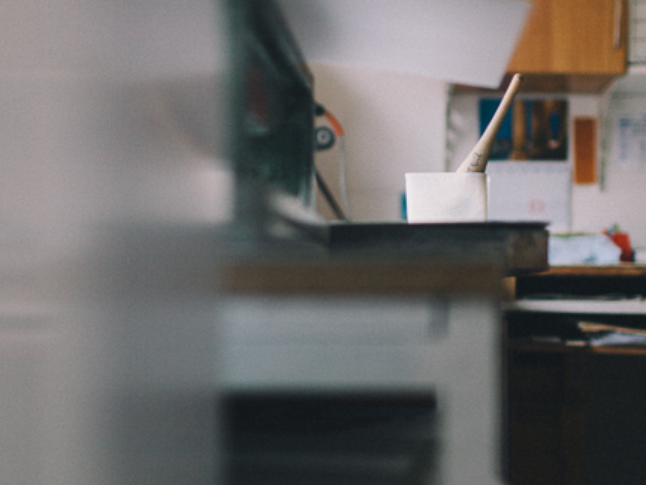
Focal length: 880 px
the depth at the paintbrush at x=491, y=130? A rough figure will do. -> The depth is 126 cm.
